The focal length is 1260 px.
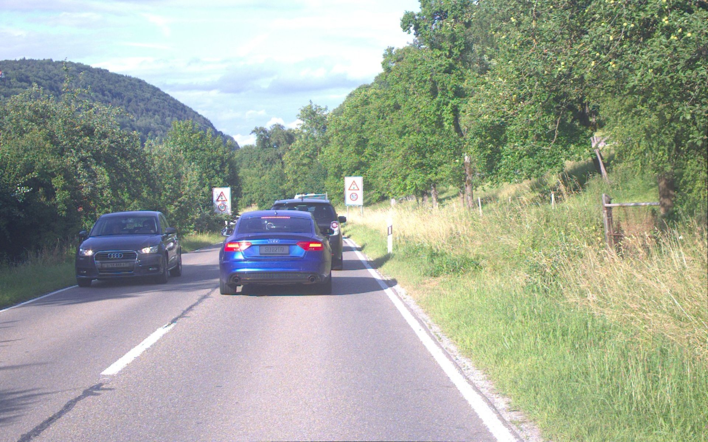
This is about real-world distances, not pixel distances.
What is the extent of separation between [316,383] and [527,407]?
200 cm

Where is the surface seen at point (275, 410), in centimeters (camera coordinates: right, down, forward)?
(-55, 139, 910)

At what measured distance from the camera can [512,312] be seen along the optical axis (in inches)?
570

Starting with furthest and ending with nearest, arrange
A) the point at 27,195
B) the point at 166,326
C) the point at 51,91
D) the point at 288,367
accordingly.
1. the point at 51,91
2. the point at 27,195
3. the point at 166,326
4. the point at 288,367

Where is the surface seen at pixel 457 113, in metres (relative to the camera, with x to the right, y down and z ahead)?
(4.02, -3.90, 48.12)

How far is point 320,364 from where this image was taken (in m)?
11.6

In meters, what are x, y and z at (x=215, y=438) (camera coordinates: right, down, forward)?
(-0.87, 1.41, 8.03)

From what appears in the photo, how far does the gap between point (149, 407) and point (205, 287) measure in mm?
13454

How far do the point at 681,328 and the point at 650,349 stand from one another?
1.61ft

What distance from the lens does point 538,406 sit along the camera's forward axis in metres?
9.07

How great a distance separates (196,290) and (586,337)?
10.8 m

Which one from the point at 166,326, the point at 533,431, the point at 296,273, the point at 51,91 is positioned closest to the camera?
the point at 533,431

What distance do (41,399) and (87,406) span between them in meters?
0.62

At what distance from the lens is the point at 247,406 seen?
933cm

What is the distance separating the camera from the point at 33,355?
12.7 meters

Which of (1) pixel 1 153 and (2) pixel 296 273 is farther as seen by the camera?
(1) pixel 1 153

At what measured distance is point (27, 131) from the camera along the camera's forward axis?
142ft

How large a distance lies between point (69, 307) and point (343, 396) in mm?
10193

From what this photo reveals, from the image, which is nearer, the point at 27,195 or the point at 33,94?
the point at 27,195

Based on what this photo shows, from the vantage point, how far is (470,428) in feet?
28.0

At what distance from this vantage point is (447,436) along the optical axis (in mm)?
8180

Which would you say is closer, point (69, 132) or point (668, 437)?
point (668, 437)

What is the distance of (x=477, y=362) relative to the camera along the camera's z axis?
12.2m
